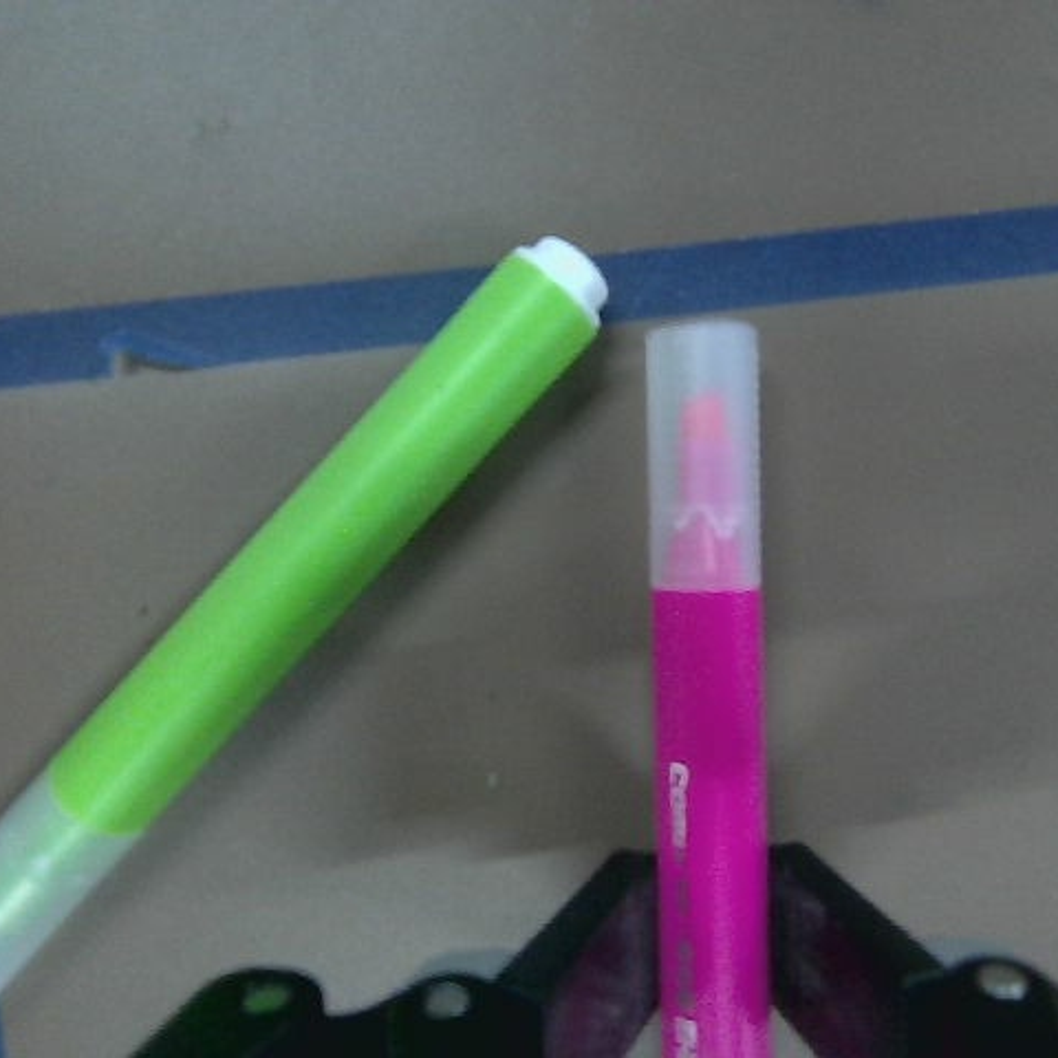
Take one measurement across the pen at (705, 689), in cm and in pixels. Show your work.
Actual span ≈ 1.3 cm
Edge pixels: (655, 690), (761, 688)
Span in the image = √((761 - 655)² + (690 - 688)²) = 106 px
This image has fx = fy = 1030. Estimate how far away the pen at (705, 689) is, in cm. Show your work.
Distance = focal length · actual span / span in the image = 1030 · 1.3 / 106 = 12.6 cm
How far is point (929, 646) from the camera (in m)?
0.15
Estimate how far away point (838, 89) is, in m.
0.15
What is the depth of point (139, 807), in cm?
13.5
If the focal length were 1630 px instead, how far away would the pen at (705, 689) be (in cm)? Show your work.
Distance = focal length · actual span / span in the image = 1630 · 1.3 / 106 = 20.0 cm
